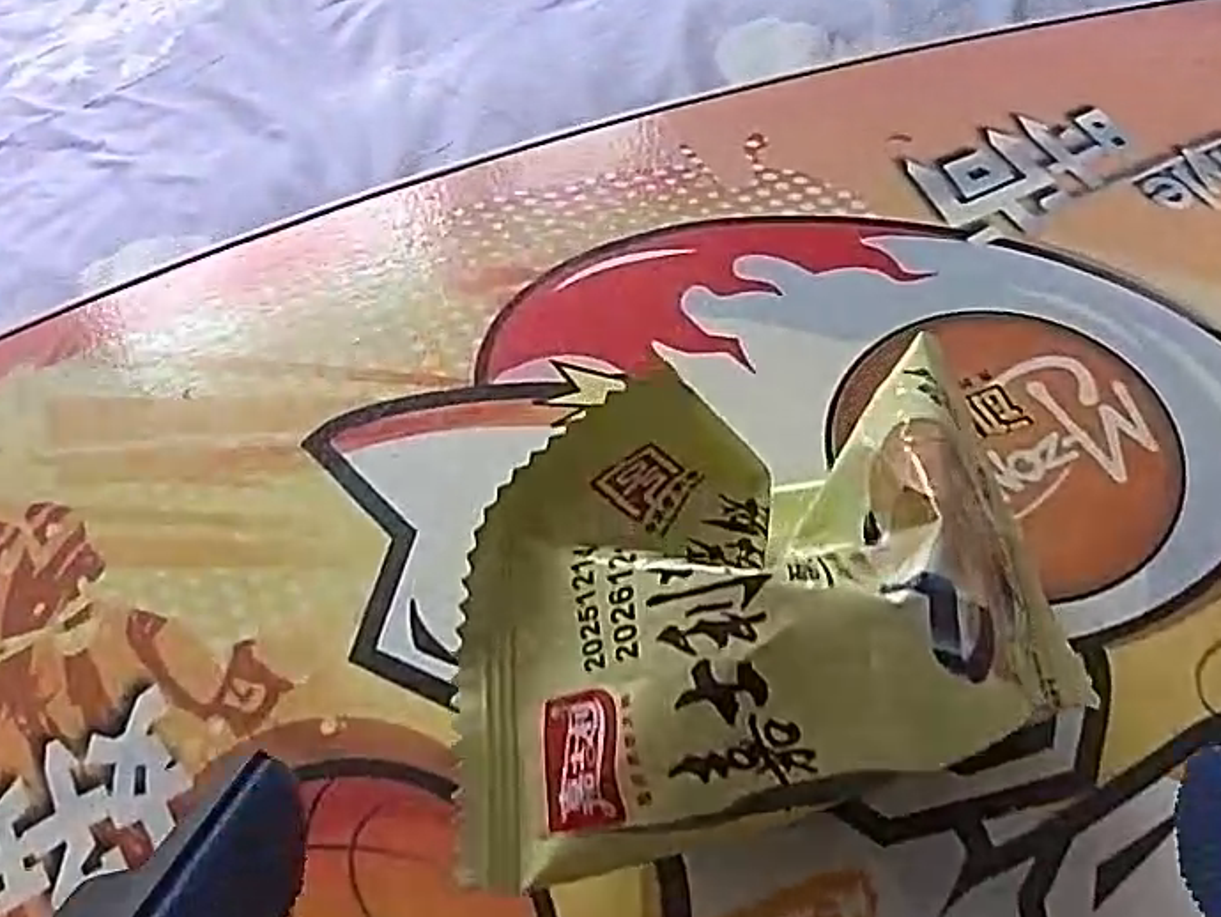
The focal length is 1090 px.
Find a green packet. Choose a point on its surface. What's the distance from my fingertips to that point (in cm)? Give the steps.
Where the fingertips would meet: at (741, 730), depth ≈ 13.1 cm
Green packet: at (694, 654), depth ≈ 11.6 cm
Ahead = object depth − fingertip depth = 11.6 − 13.1 = -1.5 cm
Right of the fingertips ≈ -0.5 cm
Down from the fingertips ≈ -1.2 cm
Straight-line distance = √(ahead² + right² + down²) = √((-1.5)² + (-0.5)² + (-1.2)²) = 2.0 cm
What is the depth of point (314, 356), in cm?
19.1
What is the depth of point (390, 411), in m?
0.183
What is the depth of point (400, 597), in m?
0.162
